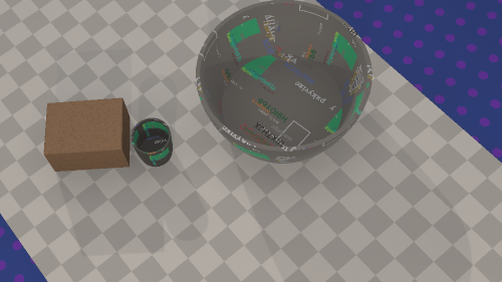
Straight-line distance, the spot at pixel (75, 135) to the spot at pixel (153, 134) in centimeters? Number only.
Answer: 6.5
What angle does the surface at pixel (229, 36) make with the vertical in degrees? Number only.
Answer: 11
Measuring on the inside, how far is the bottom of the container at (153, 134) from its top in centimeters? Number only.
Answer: 2.7
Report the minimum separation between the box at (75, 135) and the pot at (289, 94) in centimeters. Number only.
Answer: 6.3
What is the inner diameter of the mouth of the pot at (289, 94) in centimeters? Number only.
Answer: 12.5
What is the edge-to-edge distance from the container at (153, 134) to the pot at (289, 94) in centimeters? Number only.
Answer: 3.2
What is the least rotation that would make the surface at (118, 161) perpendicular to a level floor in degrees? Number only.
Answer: 0
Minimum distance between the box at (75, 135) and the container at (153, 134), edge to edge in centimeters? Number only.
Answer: 0.6
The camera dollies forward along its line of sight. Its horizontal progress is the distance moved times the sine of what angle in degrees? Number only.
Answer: 25
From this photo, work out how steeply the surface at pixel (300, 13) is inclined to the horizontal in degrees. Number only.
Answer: 82
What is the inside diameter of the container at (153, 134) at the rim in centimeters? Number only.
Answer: 2.8
